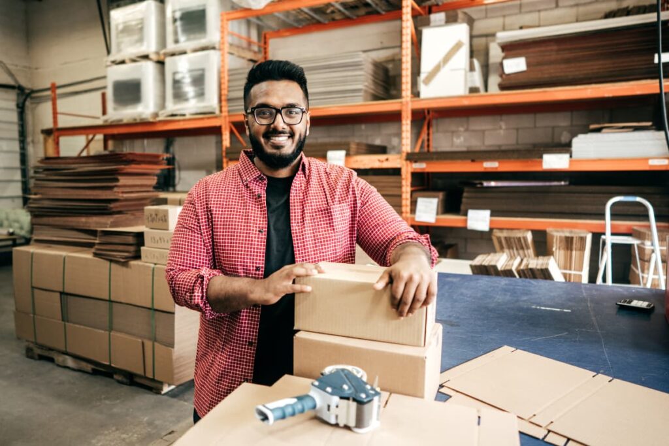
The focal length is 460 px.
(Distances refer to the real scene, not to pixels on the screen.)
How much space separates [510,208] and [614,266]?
1092mm

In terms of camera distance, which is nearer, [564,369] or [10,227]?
[564,369]

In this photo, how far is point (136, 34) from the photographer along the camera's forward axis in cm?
475

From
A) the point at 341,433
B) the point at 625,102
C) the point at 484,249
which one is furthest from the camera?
the point at 484,249

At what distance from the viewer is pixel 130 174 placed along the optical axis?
142 inches

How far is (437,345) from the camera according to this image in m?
1.12

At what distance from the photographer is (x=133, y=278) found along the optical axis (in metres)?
3.05

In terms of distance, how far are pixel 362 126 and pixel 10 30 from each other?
6743 mm

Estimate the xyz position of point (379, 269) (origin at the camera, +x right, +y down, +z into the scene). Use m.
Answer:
(0.11, 0.12, 1.15)

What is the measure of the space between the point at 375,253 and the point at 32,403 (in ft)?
8.68

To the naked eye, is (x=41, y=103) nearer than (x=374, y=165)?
No

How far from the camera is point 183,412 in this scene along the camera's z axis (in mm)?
2818

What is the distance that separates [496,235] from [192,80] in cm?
318

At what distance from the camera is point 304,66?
13.7 feet

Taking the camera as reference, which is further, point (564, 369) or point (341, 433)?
point (564, 369)

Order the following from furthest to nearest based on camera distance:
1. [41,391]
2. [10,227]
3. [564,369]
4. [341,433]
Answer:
[10,227] > [41,391] > [564,369] > [341,433]

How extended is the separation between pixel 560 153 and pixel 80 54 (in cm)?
707

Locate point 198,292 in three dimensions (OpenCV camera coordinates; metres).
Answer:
(-0.39, 0.20, 1.30)

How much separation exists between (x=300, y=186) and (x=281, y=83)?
35cm

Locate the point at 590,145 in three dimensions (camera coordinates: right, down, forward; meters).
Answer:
(1.76, -0.53, 3.14)

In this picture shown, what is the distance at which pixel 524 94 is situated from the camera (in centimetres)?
329

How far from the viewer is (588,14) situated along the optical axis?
12.4 feet

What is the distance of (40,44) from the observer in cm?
765
